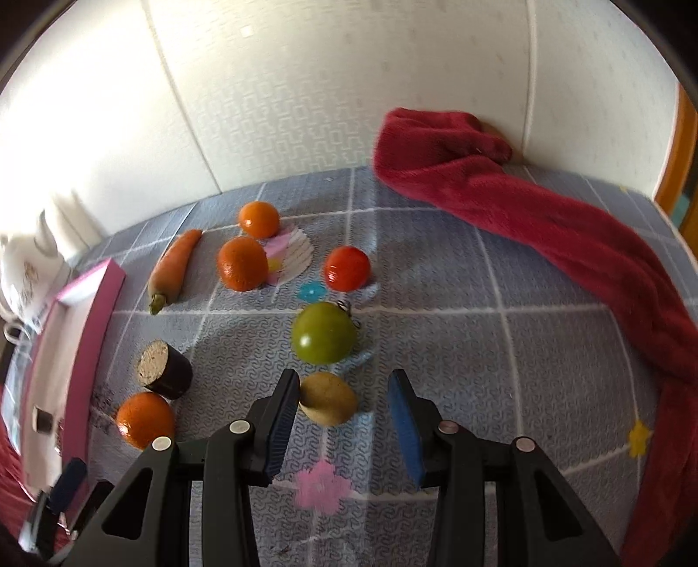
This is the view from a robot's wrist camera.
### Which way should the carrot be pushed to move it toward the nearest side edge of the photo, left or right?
Left.

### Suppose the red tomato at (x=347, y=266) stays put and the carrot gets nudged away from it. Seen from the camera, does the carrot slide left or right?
Left.

